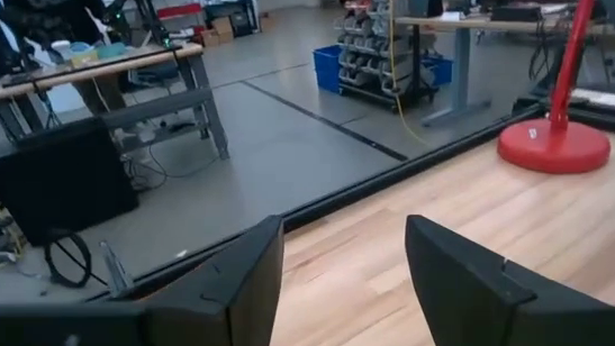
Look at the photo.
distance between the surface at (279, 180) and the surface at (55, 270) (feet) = 4
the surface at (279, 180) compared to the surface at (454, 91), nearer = surface at (279, 180)
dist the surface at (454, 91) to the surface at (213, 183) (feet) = 7
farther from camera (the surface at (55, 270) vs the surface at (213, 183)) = surface at (213, 183)
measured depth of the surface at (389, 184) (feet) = 2
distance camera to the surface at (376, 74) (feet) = 11
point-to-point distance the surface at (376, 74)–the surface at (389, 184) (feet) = 10
